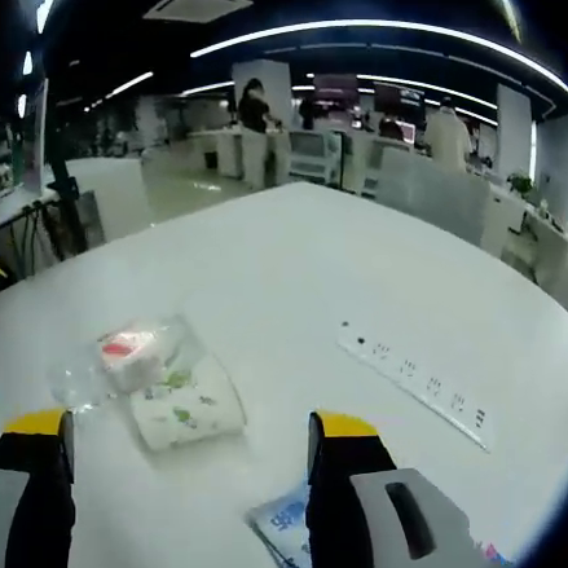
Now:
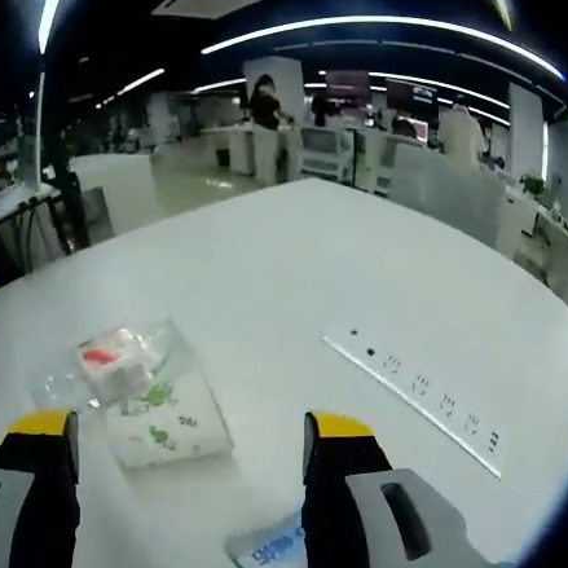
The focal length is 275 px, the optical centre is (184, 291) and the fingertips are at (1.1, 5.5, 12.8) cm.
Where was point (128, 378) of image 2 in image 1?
[145, 369]
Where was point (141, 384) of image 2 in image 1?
[156, 375]
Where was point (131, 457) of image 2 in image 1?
[155, 437]
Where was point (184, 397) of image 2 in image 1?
[203, 380]
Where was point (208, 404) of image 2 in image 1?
[226, 384]
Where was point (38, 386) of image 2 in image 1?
[57, 380]
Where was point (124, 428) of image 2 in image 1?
[148, 411]
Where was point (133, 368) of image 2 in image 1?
[150, 359]
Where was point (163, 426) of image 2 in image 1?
[185, 406]
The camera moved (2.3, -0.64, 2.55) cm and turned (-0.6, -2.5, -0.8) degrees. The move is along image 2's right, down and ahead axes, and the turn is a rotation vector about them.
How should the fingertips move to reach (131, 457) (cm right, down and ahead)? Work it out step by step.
Match in image 1: (155, 437)
Lens distortion: too large to triangulate
Depth ≈ 16.6 cm
Right of the camera ≈ -3.8 cm
Down from the camera ≈ 11.8 cm
Offset = (right, down, depth) - fingertips = (-3.8, 11.8, 16.6) - (1.1, 5.5, 12.8) = (-4.9, 6.3, 3.8) cm
Between the fingers? no
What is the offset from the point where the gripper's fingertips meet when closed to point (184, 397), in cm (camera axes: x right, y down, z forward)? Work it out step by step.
Match in image 1: (203, 380)
Lens distortion: small
With the camera's turn undone = (203, 380) rotated by (0.6, 2.5, 0.8) degrees = (214, 378)
Disparity in x = 214 - 184 = 30 px
Pixels from centre = 214 - 184 = 30 px
Depth = (focal length × move right - pixels from centre × move ahead) / disparity = (275 × 2.3 - 30 × 2.55) / 30 = (632.5 - 76.5) / 30 = 556 / 30 = 18.5 cm
Right of the camera ≈ 0.0 cm
Down from the camera ≈ 7.6 cm
Offset = (right, down, depth) - fingertips = (0.0, 7.6, 18.5) - (1.1, 5.5, 12.8) = (-1.1, 2.1, 5.7) cm
Between the fingers? no
